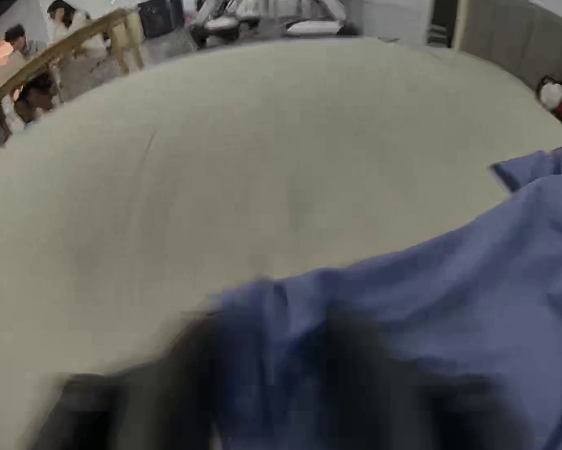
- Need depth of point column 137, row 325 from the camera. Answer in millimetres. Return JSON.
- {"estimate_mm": 114}
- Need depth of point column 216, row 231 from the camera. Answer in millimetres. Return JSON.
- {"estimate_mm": 152}
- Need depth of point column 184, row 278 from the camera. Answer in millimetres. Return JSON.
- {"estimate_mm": 132}
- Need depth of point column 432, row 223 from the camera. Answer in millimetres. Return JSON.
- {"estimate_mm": 146}
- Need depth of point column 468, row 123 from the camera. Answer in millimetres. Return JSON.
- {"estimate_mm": 232}
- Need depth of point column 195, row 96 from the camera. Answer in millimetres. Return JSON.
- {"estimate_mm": 301}
